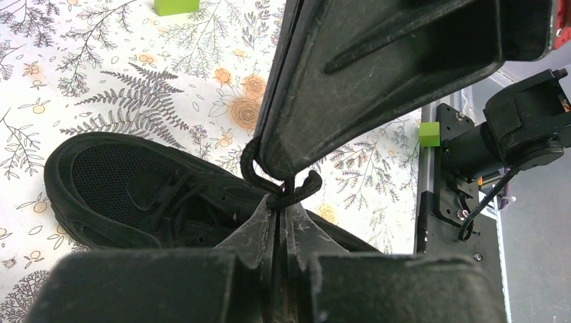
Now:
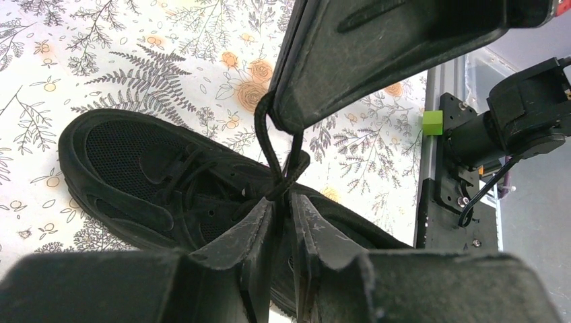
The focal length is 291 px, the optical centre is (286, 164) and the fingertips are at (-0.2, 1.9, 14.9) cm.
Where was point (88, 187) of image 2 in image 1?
[74, 214]
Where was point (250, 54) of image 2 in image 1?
[243, 69]
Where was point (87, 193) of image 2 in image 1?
[73, 220]
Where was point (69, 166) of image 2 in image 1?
[55, 193]
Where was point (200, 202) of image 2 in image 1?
[189, 229]
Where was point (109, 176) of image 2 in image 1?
[95, 203]
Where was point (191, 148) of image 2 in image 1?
[181, 171]
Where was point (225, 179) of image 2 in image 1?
[216, 203]
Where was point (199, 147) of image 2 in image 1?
[189, 169]
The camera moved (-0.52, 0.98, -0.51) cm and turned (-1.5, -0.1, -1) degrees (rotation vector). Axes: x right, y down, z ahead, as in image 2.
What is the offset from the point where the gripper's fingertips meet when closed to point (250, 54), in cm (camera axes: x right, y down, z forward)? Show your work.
Match in image 1: (243, 69)
Lens distortion: small
Without the rotation = (243, 69) rotated by (1.5, 0.1, 1) degrees = (245, 60)
Parallax in y = 60 - 54 = 6 px, too small to triangulate
Depth ≈ 35.0 cm
Right of the camera ≈ -4.5 cm
Down from the camera ≈ -13.4 cm
Offset = (right, down, depth) - fingertips = (-4.5, -13.4, 35.0) - (-0.2, 1.9, 14.9) = (-4.3, -15.3, 20.1) cm
If I closed now, would that point be between the fingertips? no
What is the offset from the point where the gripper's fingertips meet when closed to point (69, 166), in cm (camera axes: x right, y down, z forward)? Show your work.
Match in image 1: (55, 193)
Lens distortion: small
Without the rotation = (55, 193) rotated by (1.5, 0.1, 1) degrees = (56, 181)
Parallax in y = 181 - 166 = 15 px
Pixels from centre = 181 - 164 = 17 px
Depth = (focal length * move down - pixels from centre * move ahead) / parallax = (291 * 0.98 - 17 * (-0.51)) / 15 = (285.18 - (-8.67)) / 15 = 293.85 / 15 = 19.6 cm
Right of the camera ≈ -14.9 cm
Down from the camera ≈ 0.1 cm
Offset = (right, down, depth) - fingertips = (-14.9, 0.1, 19.6) - (-0.2, 1.9, 14.9) = (-14.7, -1.8, 4.7) cm
If I closed now, would that point be between the fingertips? no
